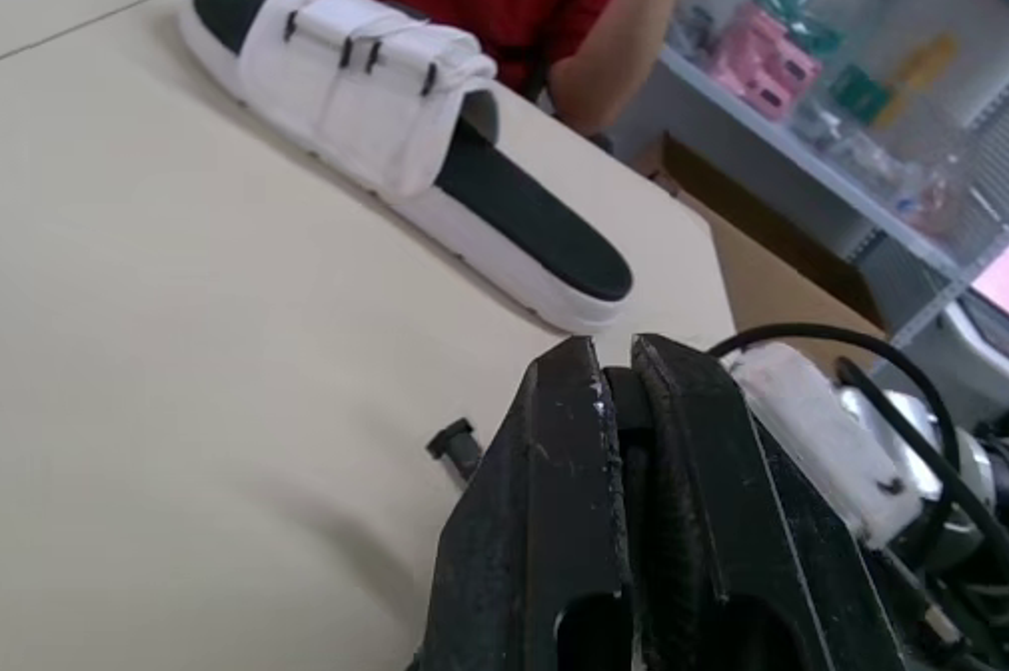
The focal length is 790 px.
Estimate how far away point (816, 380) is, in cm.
17.0
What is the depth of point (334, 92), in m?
0.35
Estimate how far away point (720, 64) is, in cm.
142.4
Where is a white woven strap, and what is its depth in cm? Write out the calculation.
Position in the image: (370, 82)
Edge pixels: (254, 22), (452, 129)
Size in pixels = √((452 - 254)² + (129 - 22)²) = 225 px
Actual size ≈ 10.1 cm
Depth = focal length · actual size / size in pixels = 790 · 10.1 / 225 = 35.5 cm
